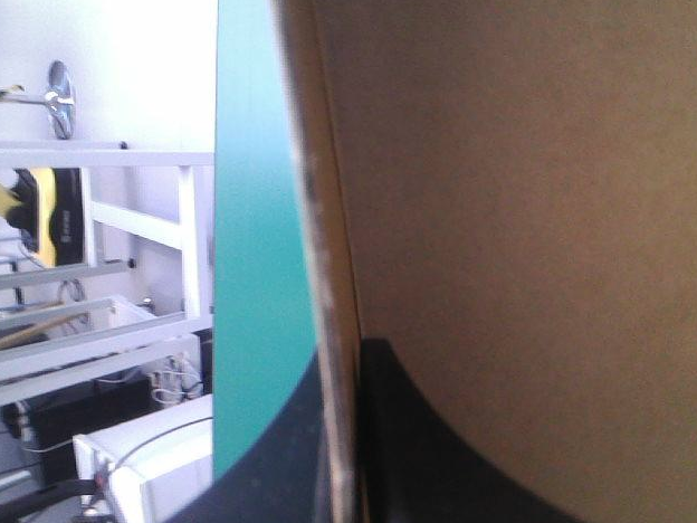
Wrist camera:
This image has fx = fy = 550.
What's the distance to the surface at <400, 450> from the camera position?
The camera is 8 centimeters from the surface at <400, 450>.
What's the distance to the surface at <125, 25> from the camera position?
The camera is 226 centimeters from the surface at <125, 25>.
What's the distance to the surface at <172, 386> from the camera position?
The camera is 196 centimeters from the surface at <172, 386>.
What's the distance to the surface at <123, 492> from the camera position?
The camera is 135 centimeters from the surface at <123, 492>.
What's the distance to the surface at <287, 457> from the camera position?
The camera is 8 centimeters from the surface at <287, 457>.
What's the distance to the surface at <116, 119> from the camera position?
The camera is 242 centimeters from the surface at <116, 119>.
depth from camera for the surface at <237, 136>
About 51 centimeters.
